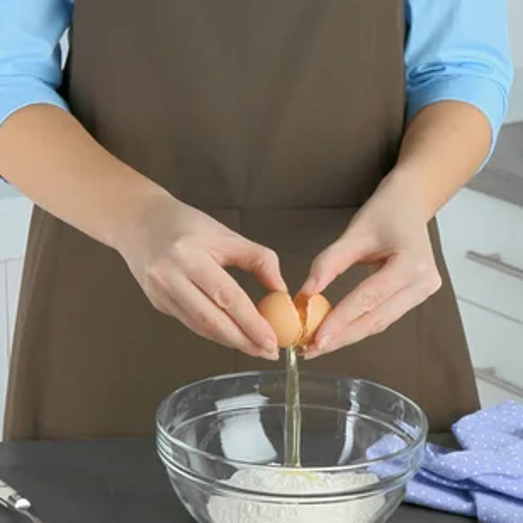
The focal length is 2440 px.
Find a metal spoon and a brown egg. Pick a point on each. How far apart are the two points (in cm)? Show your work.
Metal spoon: at (17, 505), depth ≈ 195.4 cm
Brown egg: at (294, 316), depth ≈ 197.5 cm
Gap in the image plane ≈ 26.8 cm
Depth gap = 197.5 − 195.4 = 2.1 cm
Distance = √(gap in the image plane² + depth gap²) = √(26.8² + 2.1²) = 26.9 cm
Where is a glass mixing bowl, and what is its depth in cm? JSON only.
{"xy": [258, 472], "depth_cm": 188.2}
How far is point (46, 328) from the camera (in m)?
2.420
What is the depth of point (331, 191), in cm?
241.1
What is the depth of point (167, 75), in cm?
237.4
